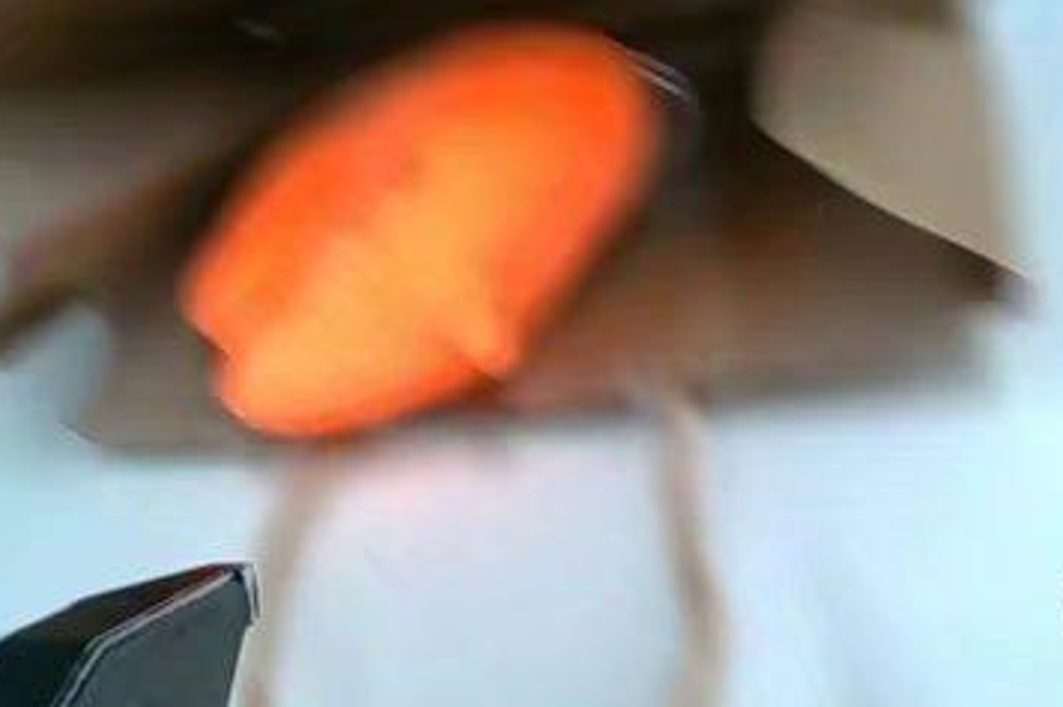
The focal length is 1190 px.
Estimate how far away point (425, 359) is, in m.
0.230
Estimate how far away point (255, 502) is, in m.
0.248
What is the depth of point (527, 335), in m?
0.248
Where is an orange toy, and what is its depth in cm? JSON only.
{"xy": [425, 225], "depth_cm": 23.1}
